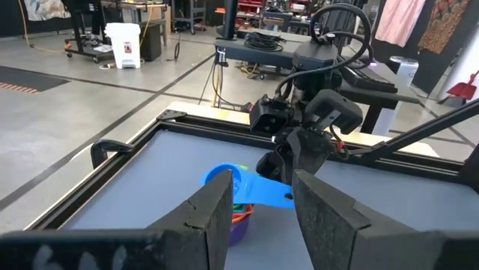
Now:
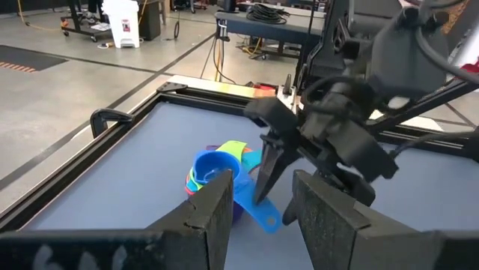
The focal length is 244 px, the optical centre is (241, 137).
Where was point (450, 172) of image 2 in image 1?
[447, 200]
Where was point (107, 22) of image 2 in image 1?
[109, 44]
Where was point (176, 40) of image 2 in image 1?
[176, 60]
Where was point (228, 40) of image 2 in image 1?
[227, 65]
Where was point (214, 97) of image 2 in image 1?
[212, 124]
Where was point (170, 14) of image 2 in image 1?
[170, 36]
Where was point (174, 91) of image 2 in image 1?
[174, 119]
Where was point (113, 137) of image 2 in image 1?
[113, 168]
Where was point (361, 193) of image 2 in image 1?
hidden
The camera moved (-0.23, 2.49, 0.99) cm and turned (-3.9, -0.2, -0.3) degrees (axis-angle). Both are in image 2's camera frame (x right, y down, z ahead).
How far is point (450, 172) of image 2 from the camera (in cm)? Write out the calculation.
Match in image 1: (447, 200)
Lens distortion: small
Corrected for the turn = (447, 200) rotated by (3.9, 0.2, 0.3) degrees = (445, 184)
Parallax in y = 184 − 172 = 12 px
Pixels from centre = 184 − 137 = 47 px
Depth = (focal length × move down − pixels from centre × move ahead) / parallax = (244 × 2.49 − 47 × 0.99) / 12 = (607.56 − 46.53) / 12 = 561.03 / 12 = 46.8 cm
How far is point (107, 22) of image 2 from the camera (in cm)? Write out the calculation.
Match in image 1: (109, 44)
Lens distortion: small
Corrected for the turn = (109, 44) rotated by (3.9, 0.2, 0.3) degrees = (107, 24)
Parallax in y = 24 − 22 = 2 px, too small to triangulate
Depth ≈ 380.6 cm
